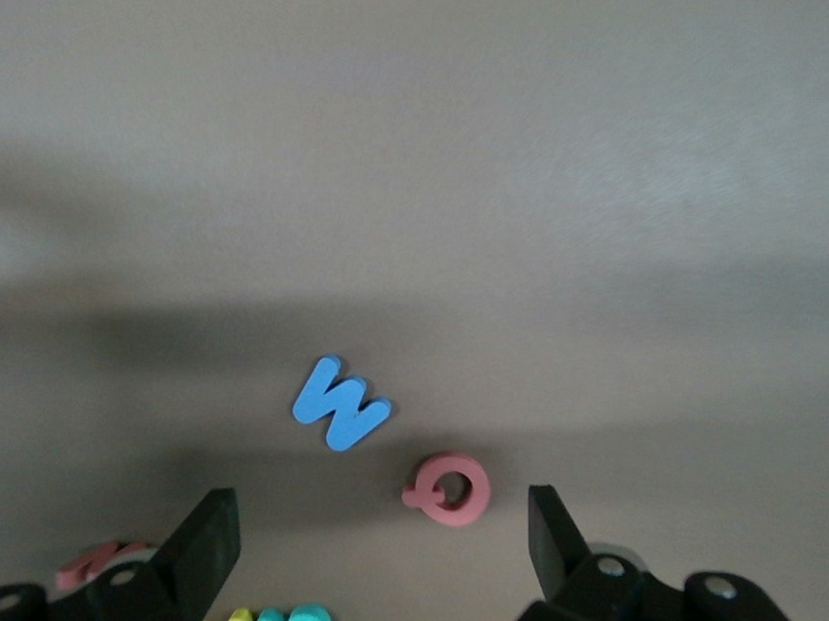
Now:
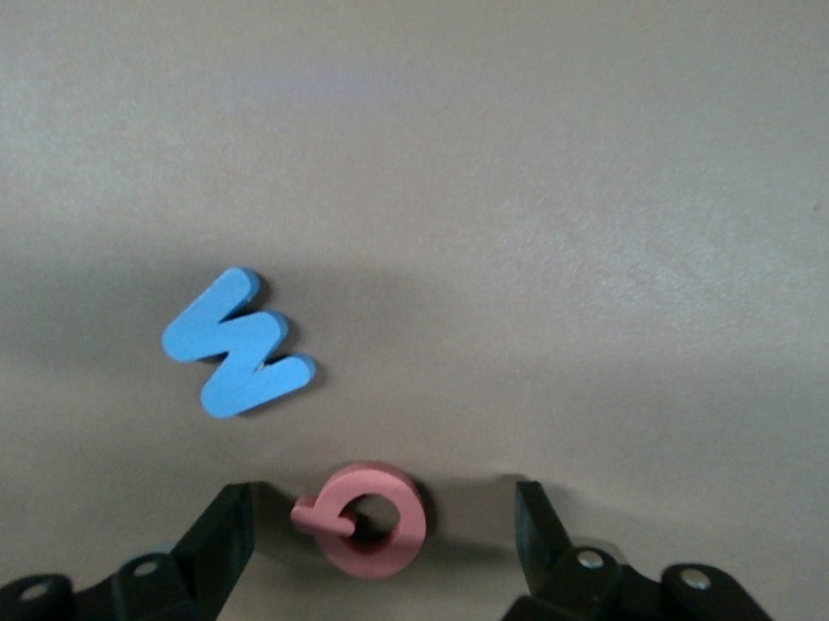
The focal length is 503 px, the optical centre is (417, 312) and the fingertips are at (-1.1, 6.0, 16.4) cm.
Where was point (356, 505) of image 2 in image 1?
[441, 481]
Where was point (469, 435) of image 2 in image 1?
[501, 418]
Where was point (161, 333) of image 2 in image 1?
[291, 409]
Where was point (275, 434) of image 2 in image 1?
[377, 450]
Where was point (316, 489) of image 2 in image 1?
[413, 478]
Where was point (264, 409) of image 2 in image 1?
[367, 437]
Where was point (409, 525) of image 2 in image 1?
[479, 488]
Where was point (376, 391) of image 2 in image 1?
[432, 407]
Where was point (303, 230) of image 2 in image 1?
[357, 320]
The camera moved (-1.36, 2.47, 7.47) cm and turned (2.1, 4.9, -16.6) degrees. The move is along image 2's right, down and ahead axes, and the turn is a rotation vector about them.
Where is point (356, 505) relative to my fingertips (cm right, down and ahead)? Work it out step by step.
Match in image 1: (441, 481)
Lens distortion: small
With the camera's turn undone = (441, 481) rotated by (-2.1, -4.9, 16.6) degrees = (346, 496)
Disparity in x = 346 - 356 = -10 px
Pixels from centre = 346 - 417 = -71 px
Depth = (focal length * move right - pixels from centre * move ahead) / disparity = (503 * (-1.36) - (-71) * 7.47) / (-10) = (-684.08 - (-530.37)) / (-10) = -153.71 / (-10) = 15.4 cm
Right of the camera = (x - centre x) * depth / focal length = (356 - 417) * 15.4 / 503 = -1.9 cm
Down from the camera = (y - centre y) * depth / focal length = (505 - 312) * 15.4 / 503 = 5.9 cm
From the fingertips = (right, down, depth) - fingertips = (-1.9, 5.9, 15.4) - (-1.1, 6.0, 16.4) = (-0.8, -0.1, -1.0) cm
Is that point where the fingertips would close? yes
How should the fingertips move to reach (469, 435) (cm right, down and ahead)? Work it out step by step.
Match in image 1: (501, 418)
Lens distortion: small
With the camera's turn undone = (501, 418) rotated by (-2.1, -4.9, 16.6) degrees = (422, 450)
Disparity in x = 422 - 469 = -47 px
Pixels from centre = 422 - 417 = 5 px
Depth = (focal length * move right - pixels from centre * move ahead) / disparity = (503 * (-1.36) - 5 * 7.47) / (-47) = (-684.08 - 37.35) / (-47) = -721.43 / (-47) = 15.3 cm
Right of the camera = (x - centre x) * depth / focal length = (469 - 417) * 15.3 / 503 = 1.6 cm
Down from the camera = (y - centre y) * depth / focal length = (435 - 312) * 15.3 / 503 = 3.7 cm
From the fingertips = (right, down, depth) - fingertips = (1.6, 3.7, 15.3) - (-1.1, 6.0, 16.4) = (2.7, -2.3, -1.1) cm
Is that point where the fingertips would close? no
